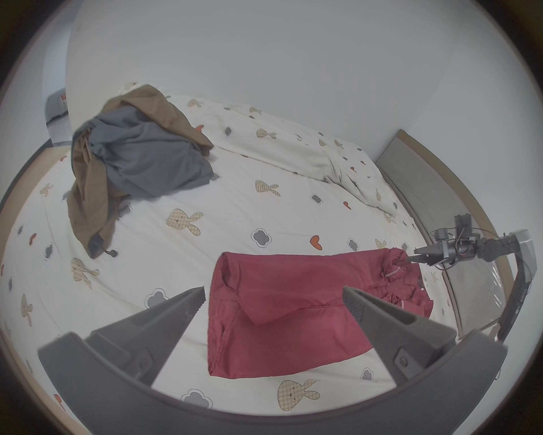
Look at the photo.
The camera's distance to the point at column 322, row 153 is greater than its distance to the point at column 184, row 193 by 0.213 metres.
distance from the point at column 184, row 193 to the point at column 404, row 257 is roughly 0.675 metres
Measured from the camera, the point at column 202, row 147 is 0.402 metres away.
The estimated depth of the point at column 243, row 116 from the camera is 0.589 metres.
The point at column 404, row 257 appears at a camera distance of 0.363 metres.
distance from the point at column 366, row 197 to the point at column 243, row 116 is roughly 0.667 metres
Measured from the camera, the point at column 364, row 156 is 0.855 metres away.
